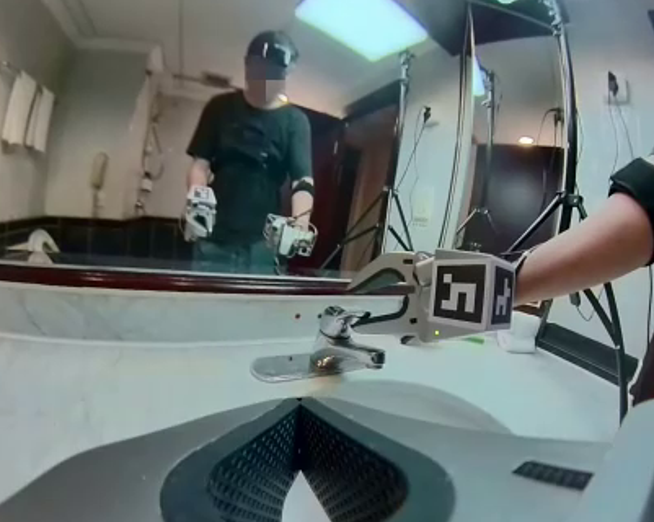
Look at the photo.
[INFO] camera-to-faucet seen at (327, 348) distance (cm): 38.6
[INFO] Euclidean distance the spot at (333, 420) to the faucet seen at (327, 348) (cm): 31.6
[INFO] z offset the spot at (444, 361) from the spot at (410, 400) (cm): 15.3
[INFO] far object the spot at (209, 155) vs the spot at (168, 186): spot at (168, 186)
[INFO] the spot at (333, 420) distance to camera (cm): 8.1
